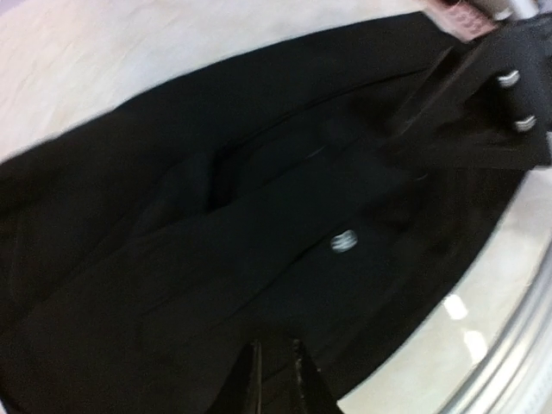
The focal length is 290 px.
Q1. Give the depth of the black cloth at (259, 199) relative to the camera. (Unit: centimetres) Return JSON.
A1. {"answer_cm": 19.5}

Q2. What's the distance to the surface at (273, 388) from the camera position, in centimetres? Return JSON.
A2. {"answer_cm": 15.2}

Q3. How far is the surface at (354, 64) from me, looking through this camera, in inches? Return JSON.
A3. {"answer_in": 10.4}

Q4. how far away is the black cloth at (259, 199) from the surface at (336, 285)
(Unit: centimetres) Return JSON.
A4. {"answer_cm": 7.5}

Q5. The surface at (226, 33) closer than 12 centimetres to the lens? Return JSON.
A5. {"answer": false}

